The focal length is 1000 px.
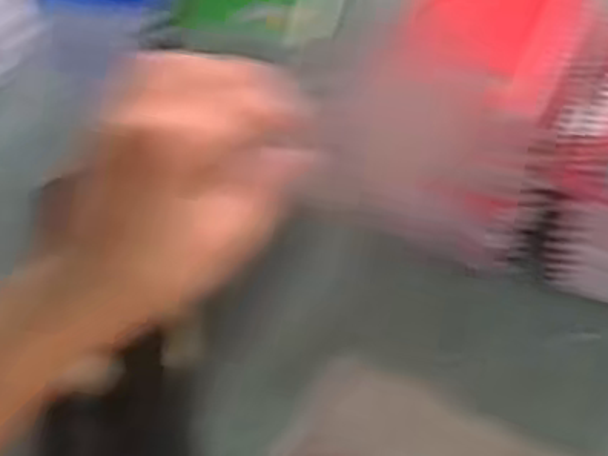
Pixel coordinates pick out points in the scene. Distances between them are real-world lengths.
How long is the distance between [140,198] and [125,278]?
3.1 cm

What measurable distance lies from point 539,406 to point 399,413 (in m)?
0.088

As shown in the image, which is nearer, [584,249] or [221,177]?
[221,177]

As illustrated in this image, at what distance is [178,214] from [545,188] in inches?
9.20

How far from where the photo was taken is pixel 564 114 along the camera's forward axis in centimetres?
51.1

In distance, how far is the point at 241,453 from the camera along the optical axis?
57.4 centimetres

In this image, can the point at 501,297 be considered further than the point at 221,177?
Yes

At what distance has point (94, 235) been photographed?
36.9 cm

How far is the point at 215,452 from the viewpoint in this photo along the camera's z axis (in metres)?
0.575

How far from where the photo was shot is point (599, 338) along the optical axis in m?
0.591

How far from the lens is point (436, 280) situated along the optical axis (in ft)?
1.976

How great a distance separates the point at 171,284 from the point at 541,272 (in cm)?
27.9

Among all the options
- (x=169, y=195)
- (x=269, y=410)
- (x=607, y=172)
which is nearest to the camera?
(x=169, y=195)

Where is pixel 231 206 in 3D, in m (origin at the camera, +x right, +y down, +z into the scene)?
(-0.028, -0.008, 0.395)

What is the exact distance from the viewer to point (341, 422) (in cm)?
58.2

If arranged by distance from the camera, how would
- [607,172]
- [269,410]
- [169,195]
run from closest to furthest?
[169,195] → [607,172] → [269,410]

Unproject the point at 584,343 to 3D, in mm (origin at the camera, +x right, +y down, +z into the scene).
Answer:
(170, 70, 593)

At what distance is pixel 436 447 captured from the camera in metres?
0.575

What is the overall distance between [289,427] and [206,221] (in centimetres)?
22.5

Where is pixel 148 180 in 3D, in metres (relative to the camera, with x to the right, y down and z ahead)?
(-0.057, -0.017, 0.374)

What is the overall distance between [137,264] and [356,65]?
24.3 centimetres

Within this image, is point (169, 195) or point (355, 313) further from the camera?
point (355, 313)

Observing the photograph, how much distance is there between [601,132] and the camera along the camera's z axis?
50.5cm
